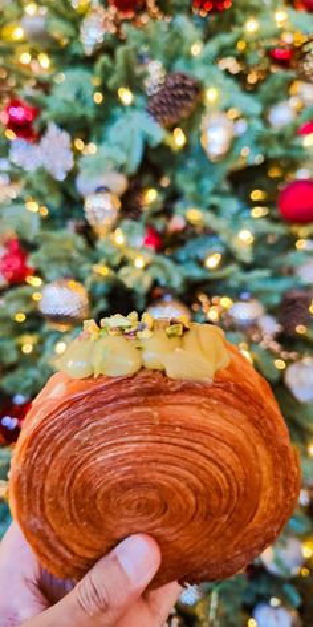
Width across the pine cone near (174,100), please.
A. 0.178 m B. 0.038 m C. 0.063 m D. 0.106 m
C
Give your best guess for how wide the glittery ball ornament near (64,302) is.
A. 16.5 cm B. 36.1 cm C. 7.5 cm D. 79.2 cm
C
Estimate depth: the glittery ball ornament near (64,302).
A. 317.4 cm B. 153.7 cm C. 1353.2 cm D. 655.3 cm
B
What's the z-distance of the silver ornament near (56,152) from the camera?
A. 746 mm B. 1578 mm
B
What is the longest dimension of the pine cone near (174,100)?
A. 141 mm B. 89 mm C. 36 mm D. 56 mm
B
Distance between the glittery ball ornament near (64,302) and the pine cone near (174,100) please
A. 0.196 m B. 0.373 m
B
